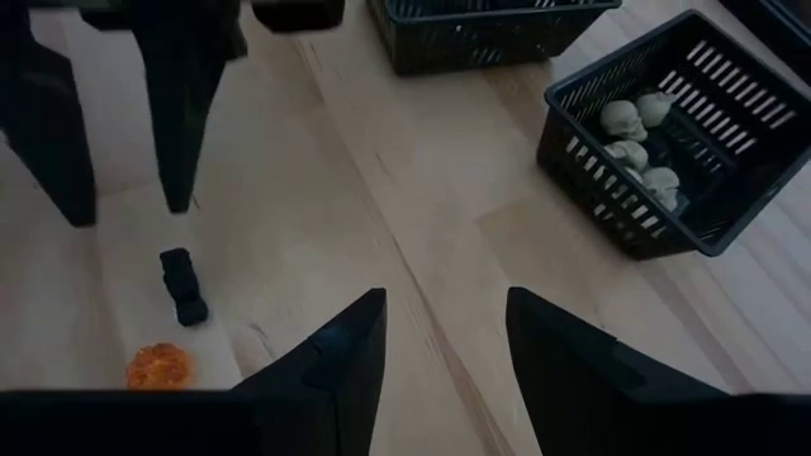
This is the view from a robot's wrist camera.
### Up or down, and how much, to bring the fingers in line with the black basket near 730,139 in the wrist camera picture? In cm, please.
1.5 cm up

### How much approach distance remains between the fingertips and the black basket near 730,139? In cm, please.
about 18.7 cm

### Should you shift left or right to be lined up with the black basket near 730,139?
right

